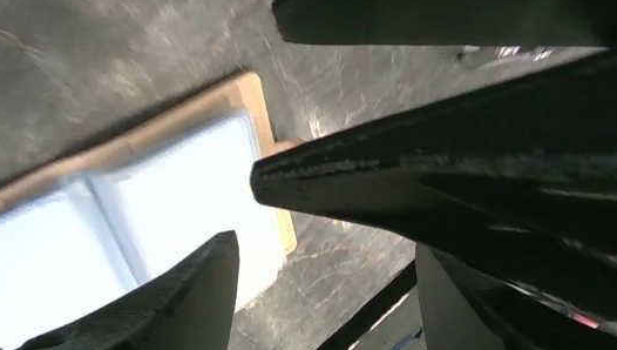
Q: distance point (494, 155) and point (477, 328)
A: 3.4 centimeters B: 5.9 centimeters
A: A
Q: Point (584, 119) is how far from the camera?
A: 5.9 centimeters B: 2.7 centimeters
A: A
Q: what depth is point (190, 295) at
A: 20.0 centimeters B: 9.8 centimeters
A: B
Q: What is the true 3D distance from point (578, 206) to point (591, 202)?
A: 0.2 centimeters.
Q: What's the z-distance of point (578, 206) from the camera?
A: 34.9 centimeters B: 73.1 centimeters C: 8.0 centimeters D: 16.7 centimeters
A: C
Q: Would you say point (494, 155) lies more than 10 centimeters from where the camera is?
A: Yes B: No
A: B
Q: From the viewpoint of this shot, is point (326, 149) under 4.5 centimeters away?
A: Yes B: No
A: B
